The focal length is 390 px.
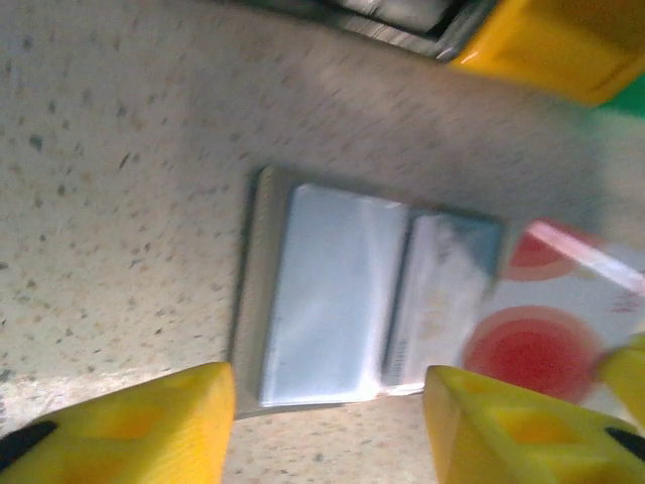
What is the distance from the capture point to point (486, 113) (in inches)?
8.64

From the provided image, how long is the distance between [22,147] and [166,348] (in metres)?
0.082

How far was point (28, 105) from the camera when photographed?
11.9 cm

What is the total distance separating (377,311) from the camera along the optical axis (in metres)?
0.189

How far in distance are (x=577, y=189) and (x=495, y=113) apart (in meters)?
0.104

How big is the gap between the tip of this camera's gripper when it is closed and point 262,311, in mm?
77

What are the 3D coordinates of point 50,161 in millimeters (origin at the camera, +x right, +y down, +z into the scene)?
(-86, -25, 123)

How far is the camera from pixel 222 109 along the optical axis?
0.484 feet

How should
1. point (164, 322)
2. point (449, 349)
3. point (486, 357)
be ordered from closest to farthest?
point (164, 322) → point (486, 357) → point (449, 349)

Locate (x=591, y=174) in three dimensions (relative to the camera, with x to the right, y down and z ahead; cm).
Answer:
(19.6, -4.8, 28.3)

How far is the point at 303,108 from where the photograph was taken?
164mm

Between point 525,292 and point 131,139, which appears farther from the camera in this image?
point 525,292

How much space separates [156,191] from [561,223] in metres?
0.262

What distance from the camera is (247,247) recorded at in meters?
0.159

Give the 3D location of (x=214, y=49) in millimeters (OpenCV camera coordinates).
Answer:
(-40, -71, 144)

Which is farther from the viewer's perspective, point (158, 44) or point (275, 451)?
point (275, 451)

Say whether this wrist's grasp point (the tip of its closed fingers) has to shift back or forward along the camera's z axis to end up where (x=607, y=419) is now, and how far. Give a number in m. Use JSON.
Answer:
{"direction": "back", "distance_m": 0.029}

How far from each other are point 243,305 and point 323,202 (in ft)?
0.181

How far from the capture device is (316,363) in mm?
177

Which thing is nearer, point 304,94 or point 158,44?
point 158,44

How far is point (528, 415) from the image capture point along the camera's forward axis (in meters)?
0.070

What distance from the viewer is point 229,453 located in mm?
166

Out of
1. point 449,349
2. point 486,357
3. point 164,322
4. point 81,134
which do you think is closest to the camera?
point 81,134

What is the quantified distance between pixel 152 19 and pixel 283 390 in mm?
151

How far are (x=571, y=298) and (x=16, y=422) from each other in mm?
203

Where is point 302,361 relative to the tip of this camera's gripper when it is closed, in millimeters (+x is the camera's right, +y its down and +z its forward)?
(-10, 19, 80)

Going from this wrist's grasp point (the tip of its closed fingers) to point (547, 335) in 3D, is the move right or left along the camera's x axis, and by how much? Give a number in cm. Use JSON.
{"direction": "right", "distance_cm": 9.0}
